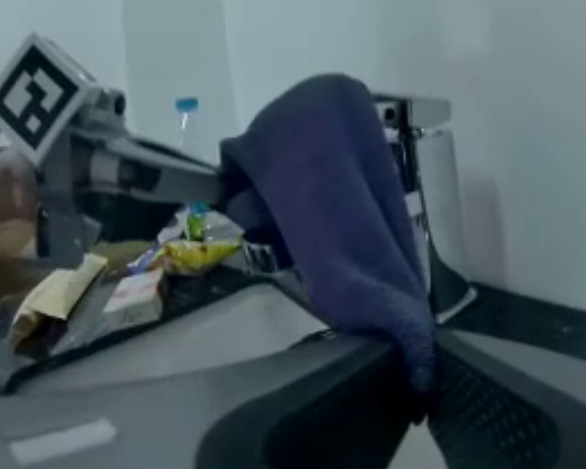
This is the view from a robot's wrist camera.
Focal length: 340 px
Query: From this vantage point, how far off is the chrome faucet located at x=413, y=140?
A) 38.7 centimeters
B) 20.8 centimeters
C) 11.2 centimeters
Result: B
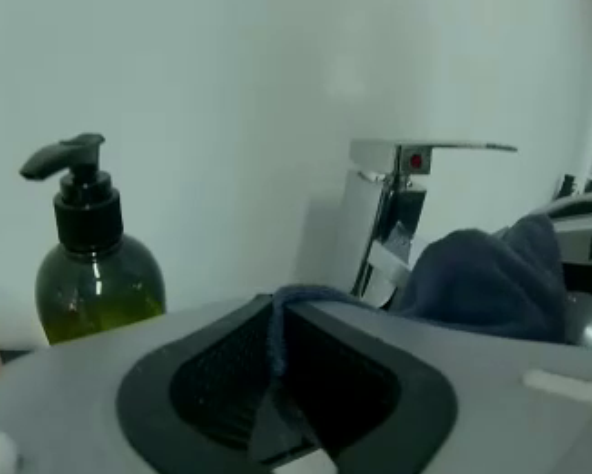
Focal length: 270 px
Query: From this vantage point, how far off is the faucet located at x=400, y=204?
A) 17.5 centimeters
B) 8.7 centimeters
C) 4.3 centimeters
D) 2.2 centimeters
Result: A
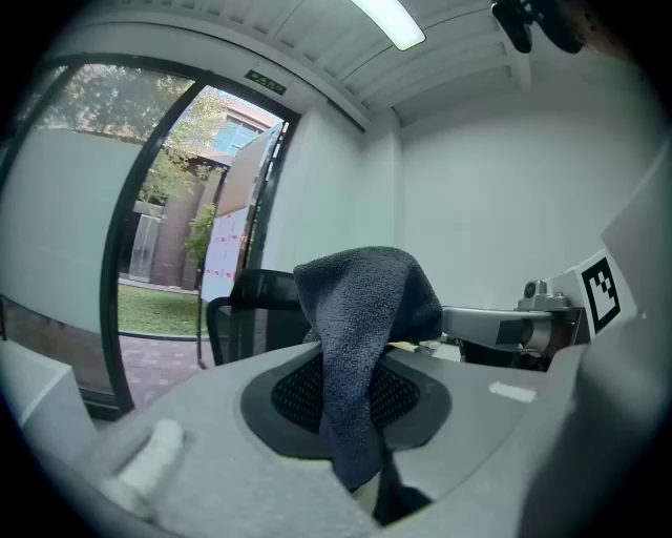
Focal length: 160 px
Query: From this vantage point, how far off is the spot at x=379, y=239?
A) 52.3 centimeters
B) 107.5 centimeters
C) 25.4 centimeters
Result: B
